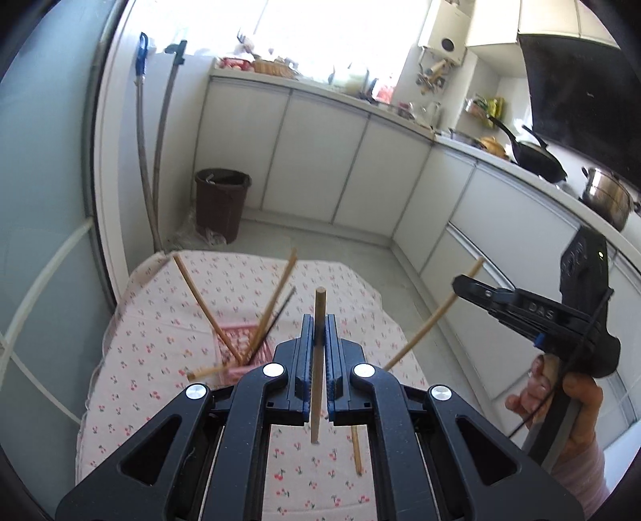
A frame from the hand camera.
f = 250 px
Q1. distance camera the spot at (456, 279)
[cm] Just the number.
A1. 20.8

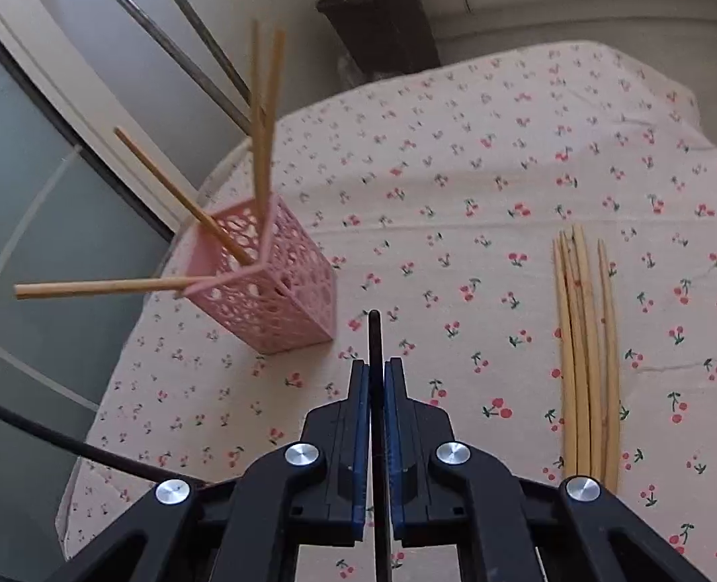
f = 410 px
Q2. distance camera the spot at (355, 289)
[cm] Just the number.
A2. 33.3

